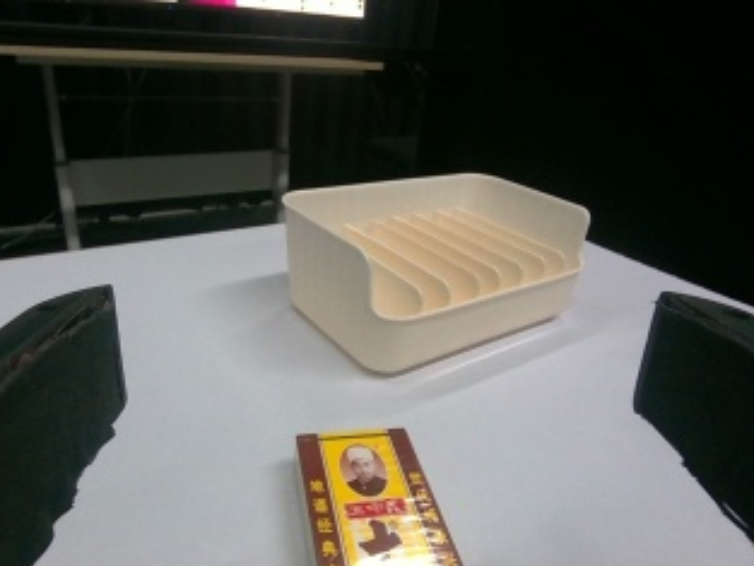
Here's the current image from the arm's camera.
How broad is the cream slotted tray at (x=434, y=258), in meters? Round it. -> Something like 0.25 m.
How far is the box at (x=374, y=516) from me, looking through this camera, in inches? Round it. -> It's roughly 9 in from the lens.
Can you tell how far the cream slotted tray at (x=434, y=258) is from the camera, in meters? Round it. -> Estimated at 0.40 m.
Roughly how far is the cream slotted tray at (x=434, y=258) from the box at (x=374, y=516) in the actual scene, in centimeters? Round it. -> About 22 cm, straight-line.
